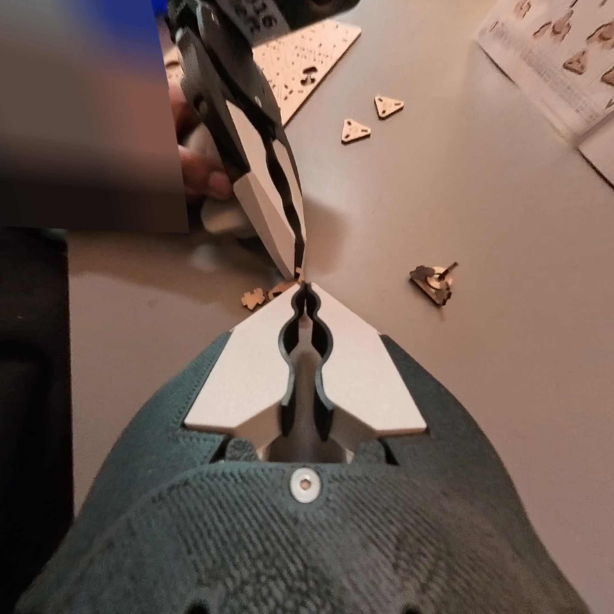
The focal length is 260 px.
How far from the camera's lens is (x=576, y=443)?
0.151 metres

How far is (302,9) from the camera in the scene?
0.496ft

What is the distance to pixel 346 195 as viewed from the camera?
0.222 meters

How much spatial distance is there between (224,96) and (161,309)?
0.469ft

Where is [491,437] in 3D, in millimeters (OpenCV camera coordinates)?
(111, 78, 154)

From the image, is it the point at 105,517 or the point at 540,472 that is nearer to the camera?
the point at 105,517

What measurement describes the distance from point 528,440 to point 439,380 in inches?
2.23

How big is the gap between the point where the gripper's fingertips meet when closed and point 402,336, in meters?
0.079

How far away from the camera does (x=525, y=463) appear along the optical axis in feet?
0.489

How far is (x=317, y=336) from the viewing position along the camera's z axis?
0.107 m

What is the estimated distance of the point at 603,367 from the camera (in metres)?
0.165

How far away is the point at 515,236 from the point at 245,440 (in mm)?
241

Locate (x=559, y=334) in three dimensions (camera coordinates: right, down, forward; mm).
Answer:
(170, 18, 173)

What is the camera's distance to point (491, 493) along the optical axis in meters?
0.052

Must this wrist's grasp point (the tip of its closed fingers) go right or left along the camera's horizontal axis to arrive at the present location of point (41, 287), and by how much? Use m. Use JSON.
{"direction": "left", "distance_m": 0.202}

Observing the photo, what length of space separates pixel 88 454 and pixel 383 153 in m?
0.321

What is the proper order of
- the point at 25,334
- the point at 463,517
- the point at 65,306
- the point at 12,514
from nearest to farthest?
1. the point at 463,517
2. the point at 12,514
3. the point at 25,334
4. the point at 65,306

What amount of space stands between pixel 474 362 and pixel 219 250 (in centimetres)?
20.3

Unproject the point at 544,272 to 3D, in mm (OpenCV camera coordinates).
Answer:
(174, -25, 189)

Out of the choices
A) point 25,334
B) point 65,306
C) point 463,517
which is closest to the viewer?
point 463,517

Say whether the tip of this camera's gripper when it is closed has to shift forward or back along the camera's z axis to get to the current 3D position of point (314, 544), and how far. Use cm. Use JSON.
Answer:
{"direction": "back", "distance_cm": 11.0}

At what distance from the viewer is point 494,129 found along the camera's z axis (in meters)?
0.240

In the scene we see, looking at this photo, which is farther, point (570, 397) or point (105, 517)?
point (570, 397)

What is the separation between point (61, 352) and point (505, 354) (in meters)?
0.308

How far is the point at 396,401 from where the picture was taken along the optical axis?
0.070 metres

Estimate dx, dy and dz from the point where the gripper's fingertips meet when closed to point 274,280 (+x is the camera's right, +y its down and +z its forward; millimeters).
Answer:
(-25, -6, 44)
